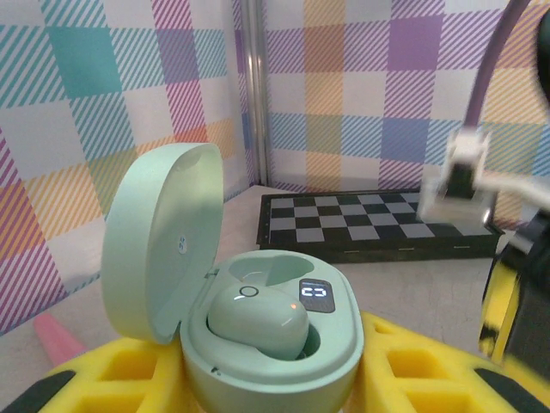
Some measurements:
Determine whether the point at (368, 222) is positioned at a distance of less than 14 inches from the camera.
[A] No [B] Yes
A
Determine whether the charging case near (258, 366) is positioned at a distance of less than 5.4 inches from the camera.
[A] No [B] Yes
B
Determine whether the seated earbud near (258, 320) is positioned at a distance of less than 1 inch from the camera.
[A] No [B] Yes
A
Determine whether the point at (410, 108) is positioned at a distance of less than 11 inches from the camera.
[A] No [B] Yes
A
Determine whether the point at (291, 242) is positioned at a distance of less than 37 inches from the camera.
[A] Yes [B] No
A
Determine whether the point at (519, 46) is positioned at a distance of less than 10 inches from the camera.
[A] Yes [B] No
B
How far away does the point at (297, 129) sit from the point where this was shot?
[A] 13.9 inches [B] 20.9 inches [C] 31.3 inches [D] 46.9 inches
C
the point at (530, 108) or the point at (245, 275) nearer to camera
[A] the point at (245, 275) [B] the point at (530, 108)
A
